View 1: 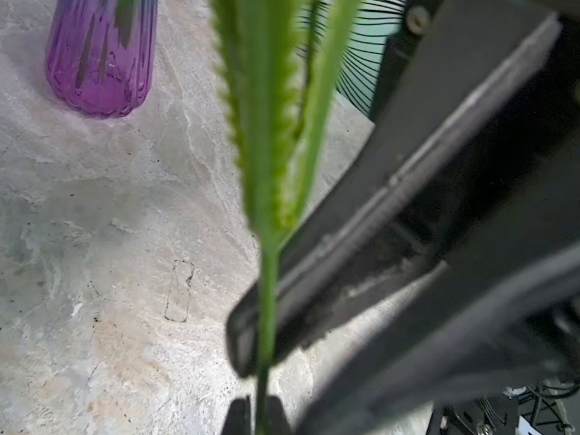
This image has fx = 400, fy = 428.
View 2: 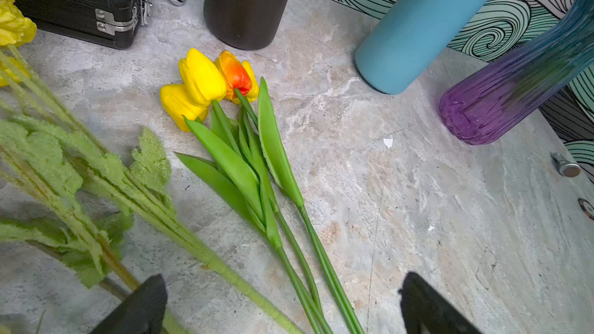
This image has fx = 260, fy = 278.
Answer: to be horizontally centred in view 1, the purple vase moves right.
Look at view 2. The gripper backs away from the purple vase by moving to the left.
